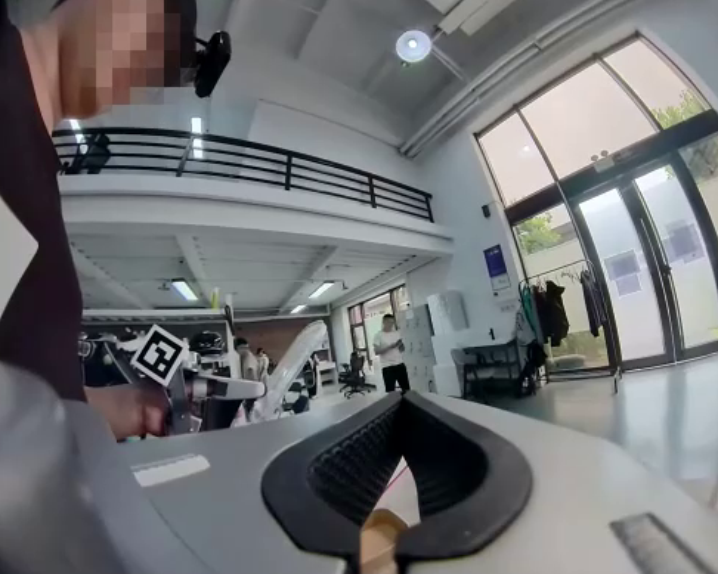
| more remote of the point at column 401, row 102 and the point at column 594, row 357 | point at column 401, row 102 |
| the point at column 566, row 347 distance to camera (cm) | 214 |
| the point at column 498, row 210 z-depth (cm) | 278 |
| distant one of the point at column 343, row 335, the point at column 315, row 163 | point at column 343, row 335 |
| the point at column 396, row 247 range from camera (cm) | 304 |
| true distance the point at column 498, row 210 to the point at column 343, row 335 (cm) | 426 |
